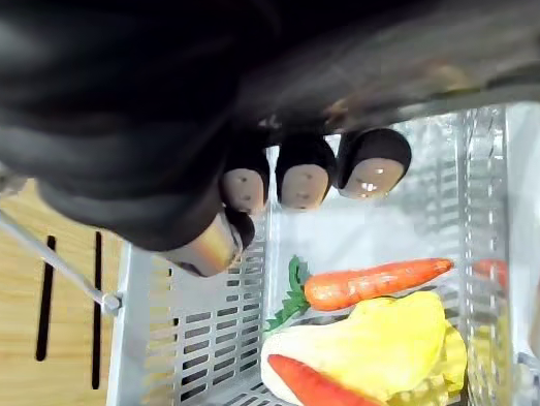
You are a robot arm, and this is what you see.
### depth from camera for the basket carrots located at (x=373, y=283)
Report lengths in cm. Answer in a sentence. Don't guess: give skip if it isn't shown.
Relative to the camera, the basket carrots located at (x=373, y=283) sit at a depth of 27.7 centimetres.

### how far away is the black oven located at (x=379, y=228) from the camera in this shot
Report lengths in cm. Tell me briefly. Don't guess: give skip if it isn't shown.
skip

